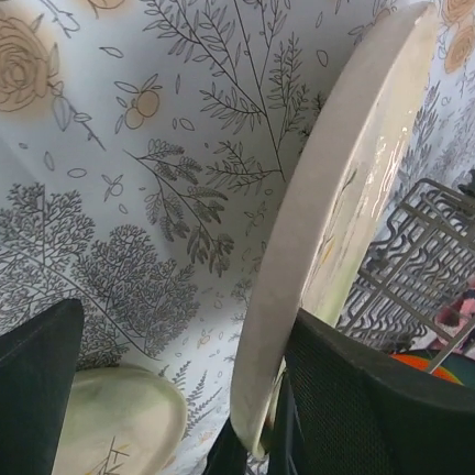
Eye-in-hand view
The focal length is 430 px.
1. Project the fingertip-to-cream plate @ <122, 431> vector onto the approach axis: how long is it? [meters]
0.012 m.
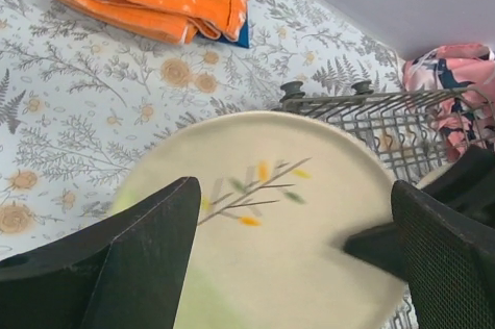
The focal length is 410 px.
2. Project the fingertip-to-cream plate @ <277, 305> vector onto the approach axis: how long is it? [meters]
0.014 m.
